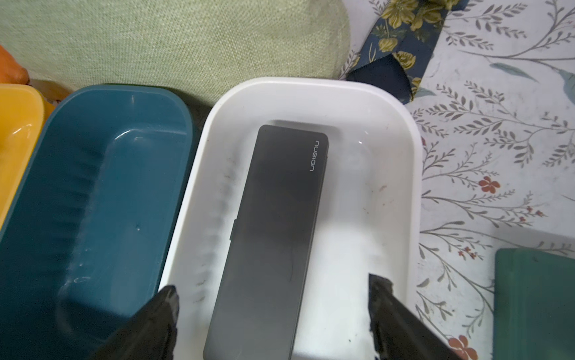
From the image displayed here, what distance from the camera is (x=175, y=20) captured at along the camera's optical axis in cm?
13.9

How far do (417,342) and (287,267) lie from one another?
0.125m

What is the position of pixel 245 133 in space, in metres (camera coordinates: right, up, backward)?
(-0.044, 0.044, -0.222)

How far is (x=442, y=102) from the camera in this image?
0.229 metres

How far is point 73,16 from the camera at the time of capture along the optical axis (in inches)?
5.59

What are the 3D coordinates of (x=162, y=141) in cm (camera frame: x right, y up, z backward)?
(-14.8, 4.3, -25.3)

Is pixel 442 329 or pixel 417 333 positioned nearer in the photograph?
pixel 417 333

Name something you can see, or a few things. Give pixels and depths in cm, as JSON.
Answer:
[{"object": "white tub", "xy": [301, 84], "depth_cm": 17.8}, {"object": "black pencil case", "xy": [278, 219], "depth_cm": 19.6}]

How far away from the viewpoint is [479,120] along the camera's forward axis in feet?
0.725

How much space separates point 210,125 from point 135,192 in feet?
0.453

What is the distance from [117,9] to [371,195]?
23.5 centimetres

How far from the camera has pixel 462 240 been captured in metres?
0.202

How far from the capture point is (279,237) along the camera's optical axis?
0.193 metres

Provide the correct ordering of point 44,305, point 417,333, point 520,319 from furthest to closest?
1. point 44,305
2. point 520,319
3. point 417,333

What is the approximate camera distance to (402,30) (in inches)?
9.47

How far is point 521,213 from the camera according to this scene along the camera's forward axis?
201 millimetres

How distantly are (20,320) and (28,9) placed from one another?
252 mm

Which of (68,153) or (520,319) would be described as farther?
(68,153)
